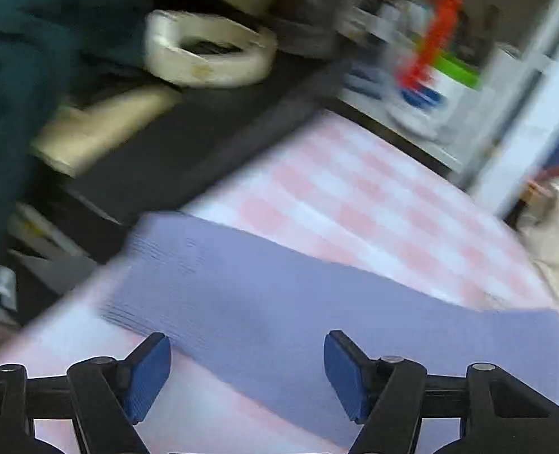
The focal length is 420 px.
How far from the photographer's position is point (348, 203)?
0.30 metres

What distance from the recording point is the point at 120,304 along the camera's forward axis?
16.9 cm

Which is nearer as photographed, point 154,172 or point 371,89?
point 154,172

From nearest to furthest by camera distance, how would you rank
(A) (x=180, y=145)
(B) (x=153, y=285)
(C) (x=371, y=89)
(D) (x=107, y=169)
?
(B) (x=153, y=285), (D) (x=107, y=169), (A) (x=180, y=145), (C) (x=371, y=89)

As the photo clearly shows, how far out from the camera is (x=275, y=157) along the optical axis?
0.30 metres

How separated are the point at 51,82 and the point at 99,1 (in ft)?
0.22

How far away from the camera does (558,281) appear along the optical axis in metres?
0.34

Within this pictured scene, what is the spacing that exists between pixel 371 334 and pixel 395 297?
0.127 ft

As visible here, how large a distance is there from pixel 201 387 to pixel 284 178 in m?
0.17

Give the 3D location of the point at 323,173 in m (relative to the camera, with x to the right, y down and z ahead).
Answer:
(0.033, -0.041, 0.317)

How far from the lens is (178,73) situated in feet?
0.86

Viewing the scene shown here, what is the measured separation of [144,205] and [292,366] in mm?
110

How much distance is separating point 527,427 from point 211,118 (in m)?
0.24

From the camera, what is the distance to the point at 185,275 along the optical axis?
0.20 m

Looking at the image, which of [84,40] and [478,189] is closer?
[84,40]

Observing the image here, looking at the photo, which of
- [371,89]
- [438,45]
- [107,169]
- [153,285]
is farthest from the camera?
[371,89]

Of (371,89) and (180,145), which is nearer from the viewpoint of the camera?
(180,145)

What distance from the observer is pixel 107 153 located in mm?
220

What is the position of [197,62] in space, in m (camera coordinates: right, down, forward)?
(-0.054, -0.111, 0.264)

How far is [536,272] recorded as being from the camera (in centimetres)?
35.4

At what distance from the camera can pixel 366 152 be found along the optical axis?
1.247ft

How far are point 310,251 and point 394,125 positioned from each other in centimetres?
27.7

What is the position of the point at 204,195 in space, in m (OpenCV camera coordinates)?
(-0.043, -0.018, 0.243)
